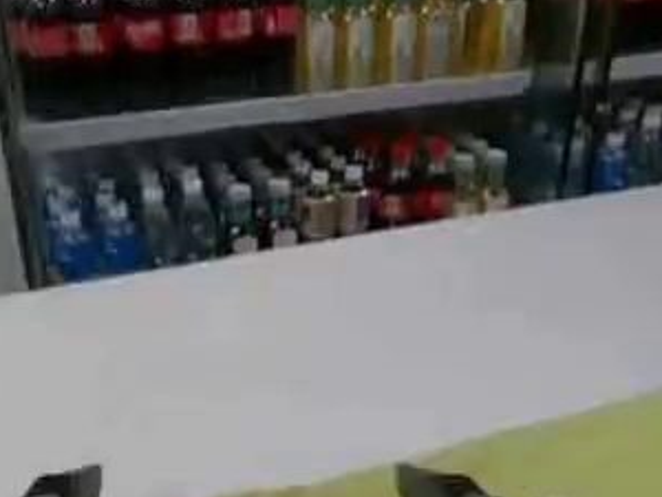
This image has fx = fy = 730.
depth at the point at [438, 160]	1.4 m.
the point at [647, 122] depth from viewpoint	1.6 m.
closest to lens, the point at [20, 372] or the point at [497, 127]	The point at [20, 372].
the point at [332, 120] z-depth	1.5 m.
